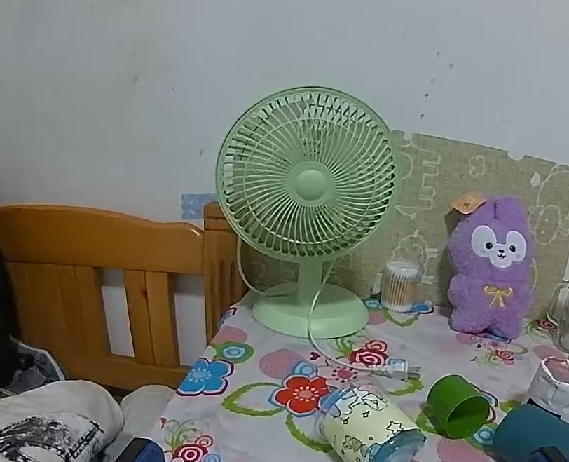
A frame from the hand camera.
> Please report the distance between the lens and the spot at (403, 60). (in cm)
Approx. 64 centimeters.
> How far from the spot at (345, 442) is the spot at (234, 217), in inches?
Approx. 12 inches.
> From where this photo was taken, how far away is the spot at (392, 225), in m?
Approx. 0.70 meters.
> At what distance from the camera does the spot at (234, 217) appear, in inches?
Approx. 21 inches.
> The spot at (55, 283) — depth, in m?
Approx. 0.80 meters.
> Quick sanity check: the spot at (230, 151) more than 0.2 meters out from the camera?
Yes.
